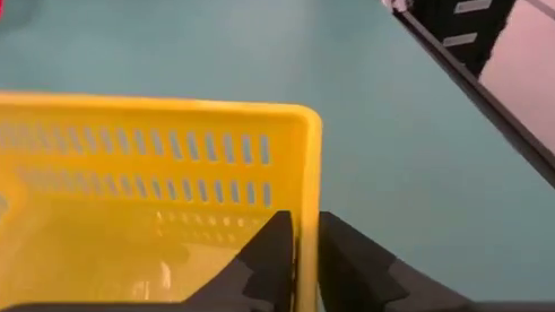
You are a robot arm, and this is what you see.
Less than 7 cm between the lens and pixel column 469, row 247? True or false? False.
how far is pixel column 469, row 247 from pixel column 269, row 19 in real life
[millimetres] 210 mm.
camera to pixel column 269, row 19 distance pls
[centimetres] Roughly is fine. 28 cm.
